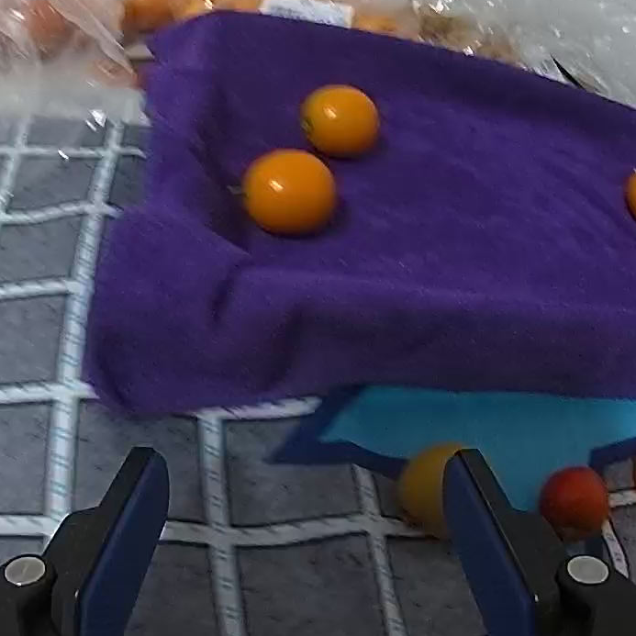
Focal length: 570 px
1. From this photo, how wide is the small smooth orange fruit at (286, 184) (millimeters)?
33 mm
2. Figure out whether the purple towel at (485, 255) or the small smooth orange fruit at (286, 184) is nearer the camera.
The small smooth orange fruit
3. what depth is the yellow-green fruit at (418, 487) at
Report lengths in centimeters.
14.3 cm
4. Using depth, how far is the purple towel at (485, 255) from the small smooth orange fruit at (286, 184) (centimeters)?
9.2 cm
